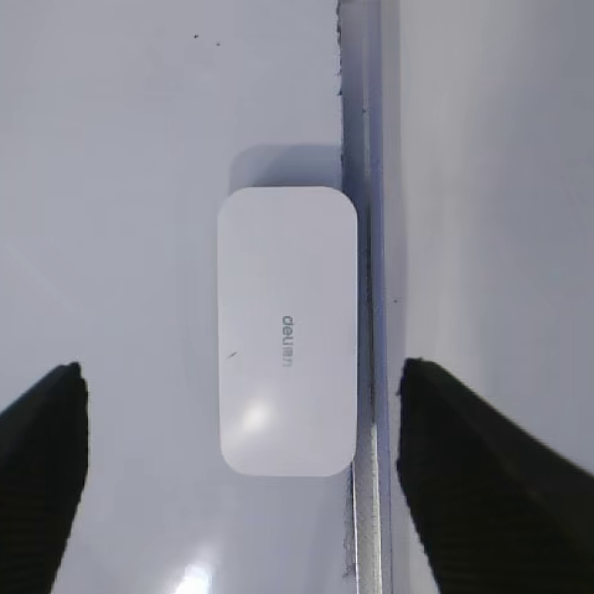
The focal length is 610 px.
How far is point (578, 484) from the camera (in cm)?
7.6
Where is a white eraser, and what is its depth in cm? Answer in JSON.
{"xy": [288, 270], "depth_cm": 28.0}
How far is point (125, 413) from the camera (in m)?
0.312
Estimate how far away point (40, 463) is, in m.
0.093
